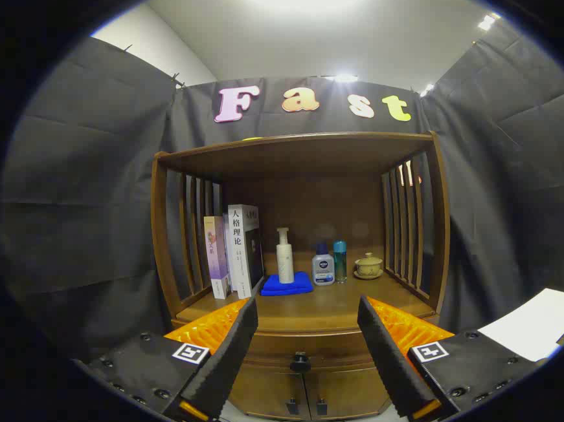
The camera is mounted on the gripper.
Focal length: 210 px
Q: Say the depth of the surface at 315,222.
(1) 67 centimetres (2) 110 centimetres
A: 1
Q: What's the depth to the lidded cup seen at 369,265?
(1) 54 centimetres (2) 106 centimetres
A: 1
Q: How far away from the viewer does the white pump bottle seen at 284,255 sit?
(1) 103 centimetres (2) 58 centimetres (3) 326 centimetres (4) 184 centimetres
A: 2
Q: Measure how far the blue cloth seen at 287,284 and the white pump bottle seen at 284,255 are from each other.
(1) 7 centimetres (2) 10 centimetres
A: 2
Q: I'd like to know the distance between the dark round knob seen at 300,362 and the brown wooden cabinet seen at 305,163.
(1) 83 centimetres (2) 49 centimetres
A: 2
Q: Figure out whether the dark round knob seen at 300,362 or the brown wooden cabinet seen at 305,163 is nearer the camera.
(1) the dark round knob (2) the brown wooden cabinet
A: 1
